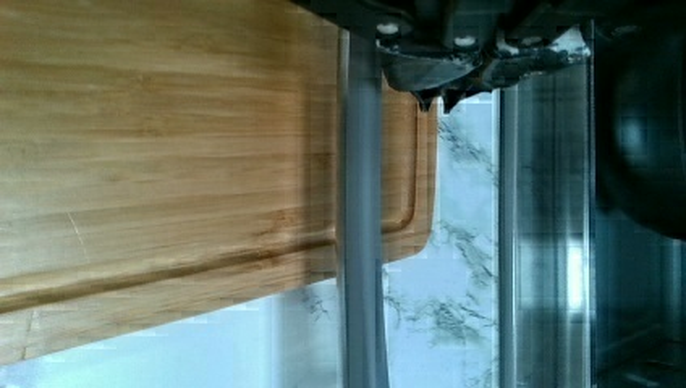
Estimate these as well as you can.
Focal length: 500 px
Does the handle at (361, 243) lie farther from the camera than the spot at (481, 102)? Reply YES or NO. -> NO
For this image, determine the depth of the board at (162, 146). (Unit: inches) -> ~6.6 inches
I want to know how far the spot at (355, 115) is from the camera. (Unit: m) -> ~0.186 meters
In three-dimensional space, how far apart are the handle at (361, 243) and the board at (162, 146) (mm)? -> ~77 millimeters
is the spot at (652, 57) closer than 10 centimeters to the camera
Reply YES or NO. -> NO
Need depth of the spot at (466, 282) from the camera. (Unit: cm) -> ~30.9 centimeters
